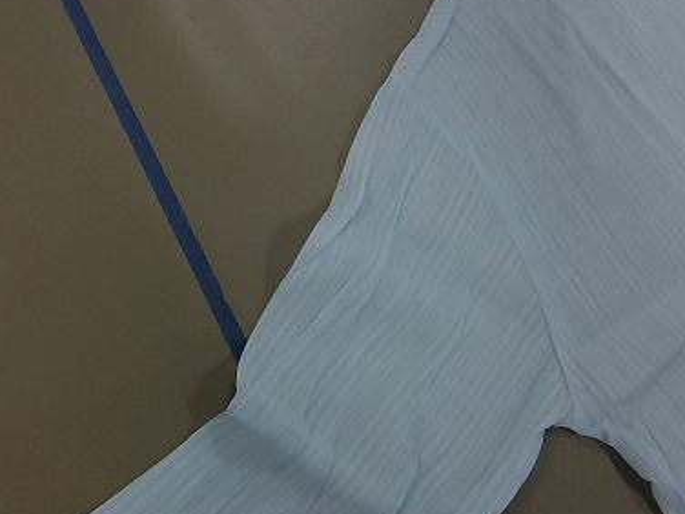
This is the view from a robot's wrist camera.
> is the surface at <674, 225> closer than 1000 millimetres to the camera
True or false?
true
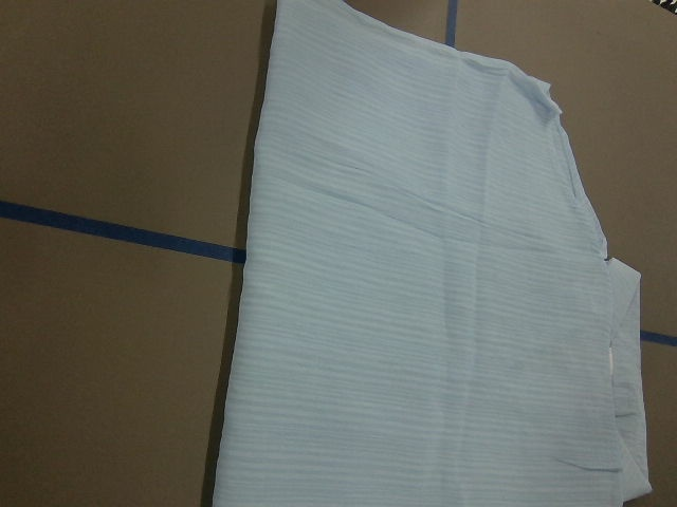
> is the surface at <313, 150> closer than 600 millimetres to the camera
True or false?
true
